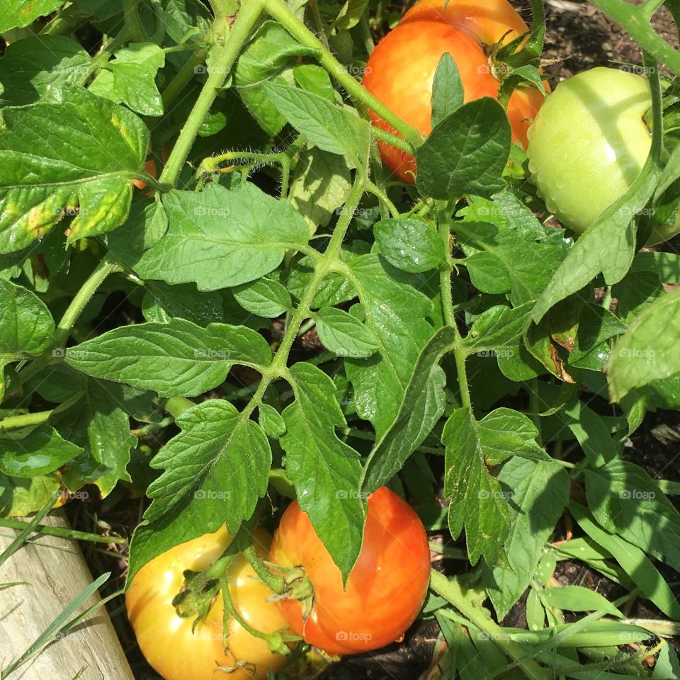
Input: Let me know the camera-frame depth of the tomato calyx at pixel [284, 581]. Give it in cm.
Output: 49.7
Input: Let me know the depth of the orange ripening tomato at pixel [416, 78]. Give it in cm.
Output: 48.0
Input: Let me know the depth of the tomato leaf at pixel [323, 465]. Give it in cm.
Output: 41.8
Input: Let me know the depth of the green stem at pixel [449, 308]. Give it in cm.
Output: 43.1
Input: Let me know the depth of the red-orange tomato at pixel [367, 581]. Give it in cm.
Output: 49.3
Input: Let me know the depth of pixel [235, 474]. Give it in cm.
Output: 42.2
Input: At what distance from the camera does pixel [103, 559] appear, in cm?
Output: 59.4
